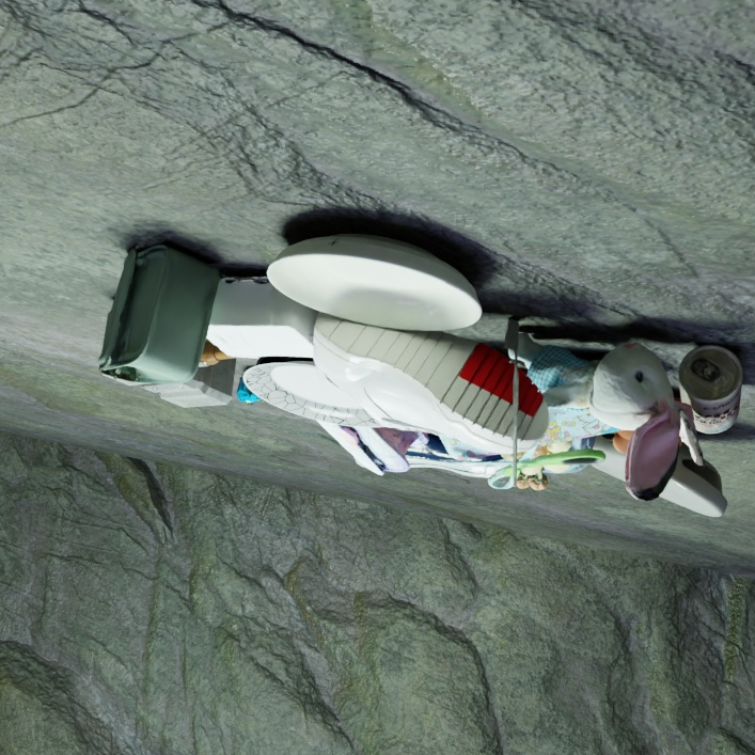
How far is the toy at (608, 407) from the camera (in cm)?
89.5
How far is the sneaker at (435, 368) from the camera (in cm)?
93.1
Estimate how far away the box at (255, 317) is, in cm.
97.2
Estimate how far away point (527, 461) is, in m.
1.034
